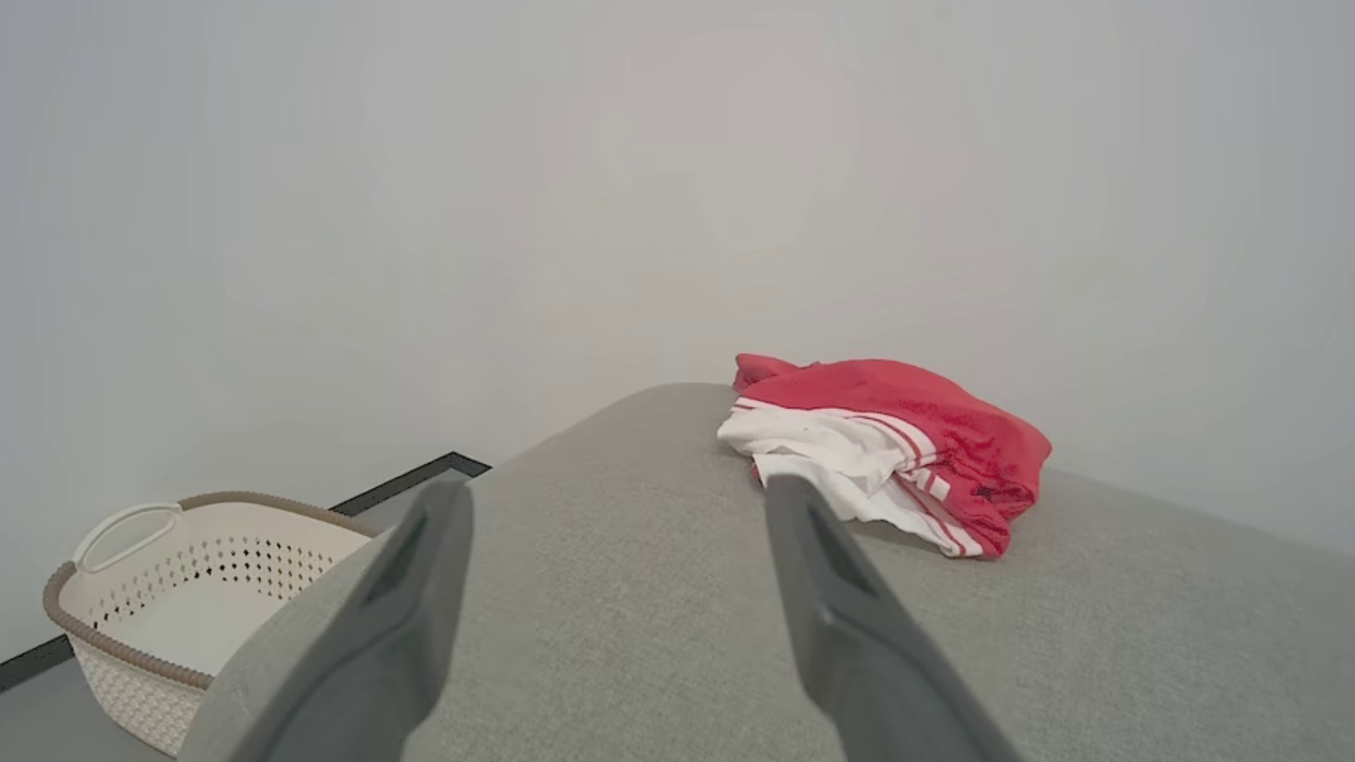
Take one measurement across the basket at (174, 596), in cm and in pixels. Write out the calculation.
Real span: about 25.1 cm
Opposite edges: (91, 686), (267, 496)
Apparent span = sqrt((267 - 91)^2 + (686 - 496)^2) = 259 px
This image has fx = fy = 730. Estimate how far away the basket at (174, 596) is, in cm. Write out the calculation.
Distance = focal length * real span / apparent span = 730 * 25.1 / 259 = 70.7 cm
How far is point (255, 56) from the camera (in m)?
0.701
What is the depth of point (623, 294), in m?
0.886
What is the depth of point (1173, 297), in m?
0.632
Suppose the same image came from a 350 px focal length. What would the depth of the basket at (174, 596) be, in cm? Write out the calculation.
Distance = focal length * real span / apparent span = 350 * 25.1 / 259 = 33.9 cm
